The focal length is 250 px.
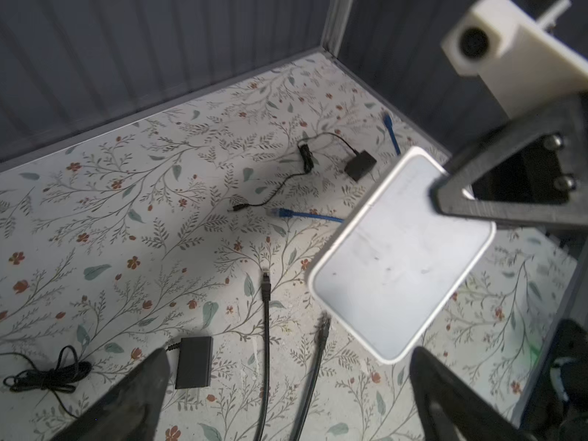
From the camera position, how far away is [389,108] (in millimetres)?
611

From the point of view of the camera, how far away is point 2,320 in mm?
283

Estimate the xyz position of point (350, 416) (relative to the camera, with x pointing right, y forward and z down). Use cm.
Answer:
(6.7, 29.9, 22.1)

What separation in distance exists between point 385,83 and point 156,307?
70.2 centimetres

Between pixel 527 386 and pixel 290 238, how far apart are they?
0.382 metres

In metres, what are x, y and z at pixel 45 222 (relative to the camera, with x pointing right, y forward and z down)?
(-0.353, 0.343, 0.003)

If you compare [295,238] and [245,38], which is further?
[245,38]

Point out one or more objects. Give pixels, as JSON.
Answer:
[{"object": "blue cable", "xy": [301, 216]}]

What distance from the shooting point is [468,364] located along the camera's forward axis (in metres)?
0.351

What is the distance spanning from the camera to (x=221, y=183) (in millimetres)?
422

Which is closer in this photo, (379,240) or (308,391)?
(379,240)

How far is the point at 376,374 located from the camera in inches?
12.81

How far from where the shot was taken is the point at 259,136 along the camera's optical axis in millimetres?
486

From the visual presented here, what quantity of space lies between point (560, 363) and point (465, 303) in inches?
5.29

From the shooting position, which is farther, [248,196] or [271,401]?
[248,196]

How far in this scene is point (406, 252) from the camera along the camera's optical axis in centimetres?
14.2

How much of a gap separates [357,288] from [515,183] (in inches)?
4.75

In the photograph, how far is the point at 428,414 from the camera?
8.3 cm
